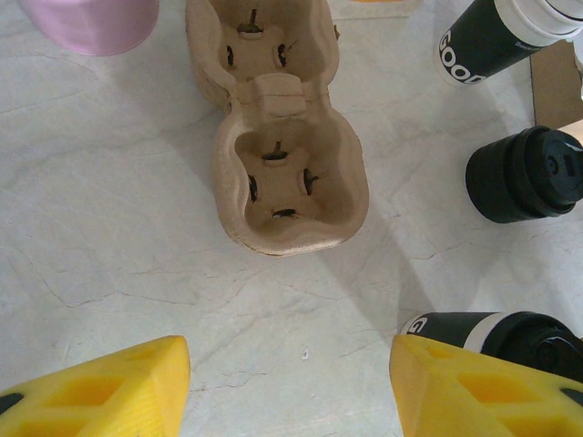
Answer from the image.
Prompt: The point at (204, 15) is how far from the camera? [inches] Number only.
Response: 9.6

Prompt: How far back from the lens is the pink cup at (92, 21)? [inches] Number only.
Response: 10.3

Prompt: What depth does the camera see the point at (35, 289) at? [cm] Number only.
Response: 26.2

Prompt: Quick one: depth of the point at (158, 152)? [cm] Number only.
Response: 30.1

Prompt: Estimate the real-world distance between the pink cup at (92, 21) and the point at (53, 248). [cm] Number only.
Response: 17.2

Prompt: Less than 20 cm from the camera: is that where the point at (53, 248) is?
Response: no

